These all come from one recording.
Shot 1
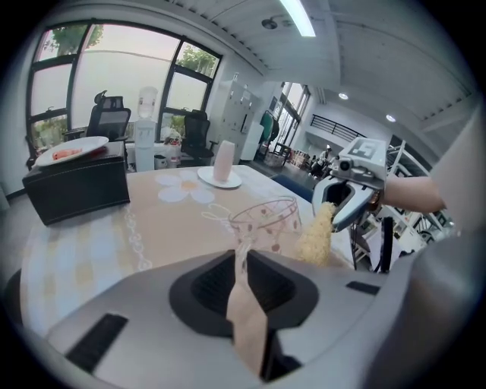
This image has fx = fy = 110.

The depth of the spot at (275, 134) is 126.8 inches.
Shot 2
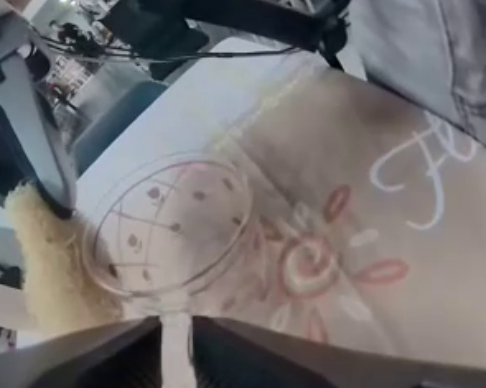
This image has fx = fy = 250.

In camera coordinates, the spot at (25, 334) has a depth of 10.2 inches.
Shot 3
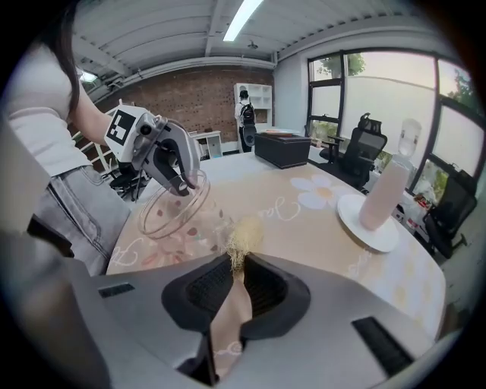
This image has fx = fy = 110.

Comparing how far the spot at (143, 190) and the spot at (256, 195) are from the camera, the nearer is the spot at (256, 195).
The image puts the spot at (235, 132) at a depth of 118.5 inches.
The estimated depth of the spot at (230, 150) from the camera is 127.2 inches.
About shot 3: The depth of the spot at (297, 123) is 93.9 inches.
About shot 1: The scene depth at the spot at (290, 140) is 172.4 inches.
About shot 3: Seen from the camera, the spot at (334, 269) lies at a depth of 4.4 inches.
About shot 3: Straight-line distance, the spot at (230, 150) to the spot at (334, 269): 136.4 inches.
